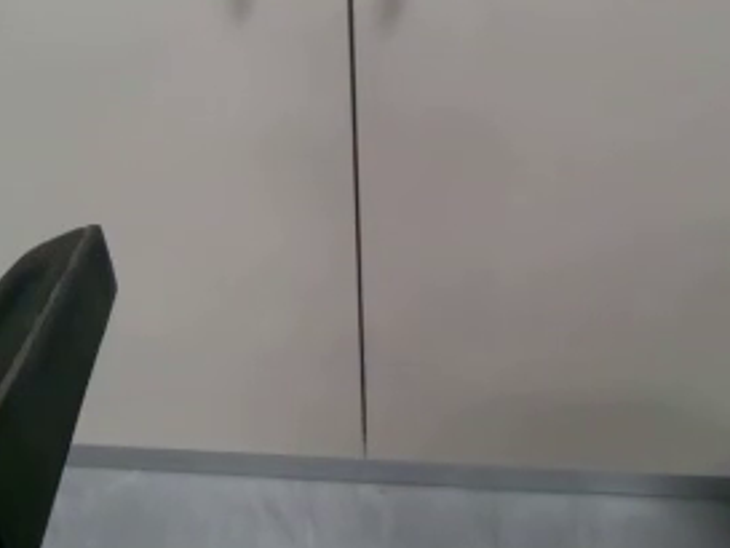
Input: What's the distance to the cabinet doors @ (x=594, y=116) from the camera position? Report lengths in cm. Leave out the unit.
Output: 50.4
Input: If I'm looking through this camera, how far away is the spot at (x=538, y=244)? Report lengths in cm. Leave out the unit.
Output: 57.5
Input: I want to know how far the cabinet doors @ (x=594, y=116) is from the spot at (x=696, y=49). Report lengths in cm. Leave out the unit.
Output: 6.5
